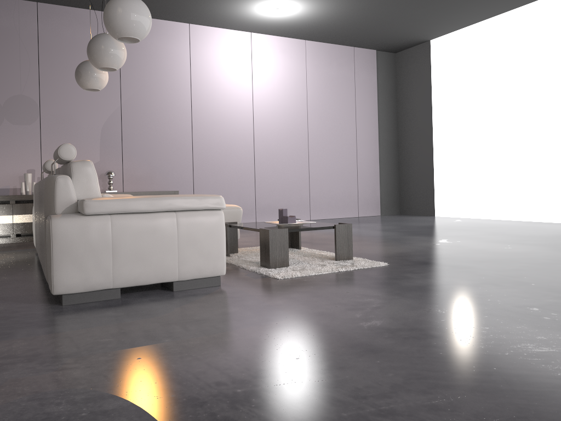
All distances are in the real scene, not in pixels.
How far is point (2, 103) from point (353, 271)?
16.6 ft

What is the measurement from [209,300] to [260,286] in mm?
386

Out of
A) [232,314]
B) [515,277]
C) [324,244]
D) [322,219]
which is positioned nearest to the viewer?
[232,314]

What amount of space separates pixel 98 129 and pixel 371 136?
15.2ft

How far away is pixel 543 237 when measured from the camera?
15.9 ft

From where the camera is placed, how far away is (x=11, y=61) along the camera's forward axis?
238 inches

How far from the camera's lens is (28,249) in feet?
16.2

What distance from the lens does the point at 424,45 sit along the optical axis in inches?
331

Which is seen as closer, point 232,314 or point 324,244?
point 232,314

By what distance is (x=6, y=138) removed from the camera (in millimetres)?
5994

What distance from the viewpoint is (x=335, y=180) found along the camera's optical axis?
8.33 meters

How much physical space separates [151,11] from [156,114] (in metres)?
1.39

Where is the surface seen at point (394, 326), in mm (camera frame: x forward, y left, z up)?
(1942, -457, -560)

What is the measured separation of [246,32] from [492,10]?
360cm

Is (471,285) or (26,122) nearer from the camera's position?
(471,285)

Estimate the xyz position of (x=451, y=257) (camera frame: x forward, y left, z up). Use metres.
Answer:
(3.67, -1.29, -0.54)

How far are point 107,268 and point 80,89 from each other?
4596mm

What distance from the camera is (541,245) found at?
13.8ft

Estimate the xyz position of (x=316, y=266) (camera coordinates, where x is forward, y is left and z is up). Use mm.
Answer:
(3367, -249, -556)

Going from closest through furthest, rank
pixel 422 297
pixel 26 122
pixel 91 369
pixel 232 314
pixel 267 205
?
pixel 91 369, pixel 232 314, pixel 422 297, pixel 26 122, pixel 267 205

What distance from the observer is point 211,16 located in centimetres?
686

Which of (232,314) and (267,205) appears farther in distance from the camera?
(267,205)

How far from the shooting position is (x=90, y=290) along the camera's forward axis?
2.48 m
